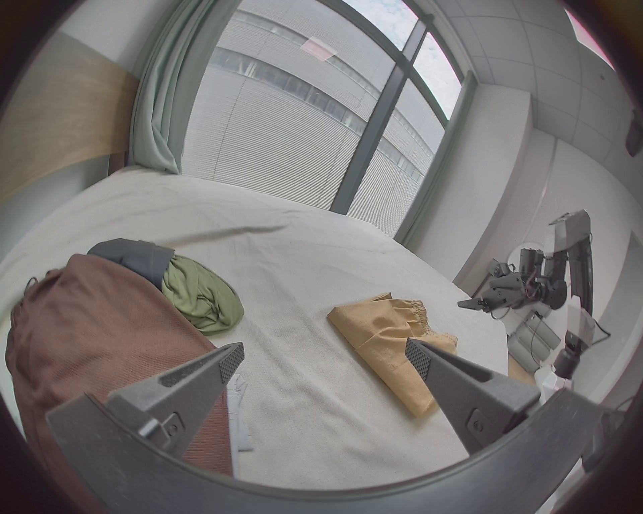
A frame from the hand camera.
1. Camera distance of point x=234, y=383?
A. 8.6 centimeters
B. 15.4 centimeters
B. 15.4 centimeters
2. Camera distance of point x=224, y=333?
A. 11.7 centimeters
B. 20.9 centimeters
B. 20.9 centimeters
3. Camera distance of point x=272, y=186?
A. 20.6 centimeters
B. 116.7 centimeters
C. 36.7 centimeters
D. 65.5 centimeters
B. 116.7 centimeters
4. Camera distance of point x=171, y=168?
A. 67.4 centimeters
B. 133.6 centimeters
A. 67.4 centimeters
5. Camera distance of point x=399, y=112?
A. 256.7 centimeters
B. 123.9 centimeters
B. 123.9 centimeters
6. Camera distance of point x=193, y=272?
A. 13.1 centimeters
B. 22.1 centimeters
B. 22.1 centimeters
